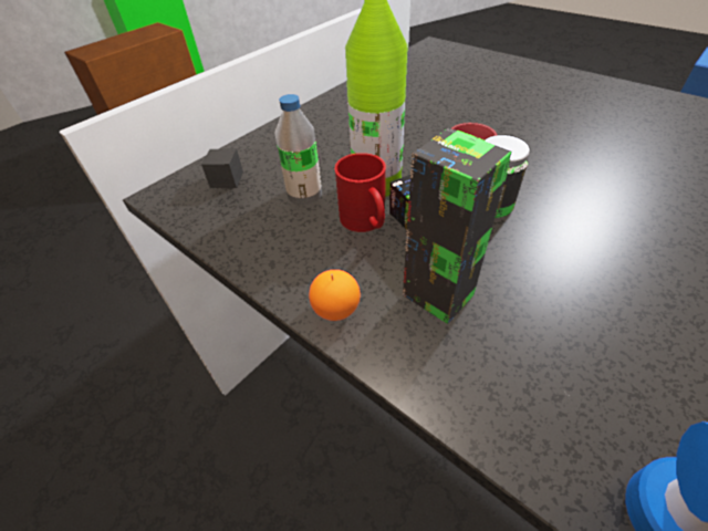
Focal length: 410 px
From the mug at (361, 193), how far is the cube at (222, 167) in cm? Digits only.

28.1

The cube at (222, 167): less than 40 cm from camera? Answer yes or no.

no

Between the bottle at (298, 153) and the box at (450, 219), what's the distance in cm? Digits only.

31.6

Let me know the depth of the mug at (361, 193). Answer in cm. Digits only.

59.6

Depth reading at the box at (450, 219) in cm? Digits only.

41.4

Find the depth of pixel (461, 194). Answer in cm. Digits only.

38.5

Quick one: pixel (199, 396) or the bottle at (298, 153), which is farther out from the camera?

pixel (199, 396)

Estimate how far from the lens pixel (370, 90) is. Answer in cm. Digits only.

57.5

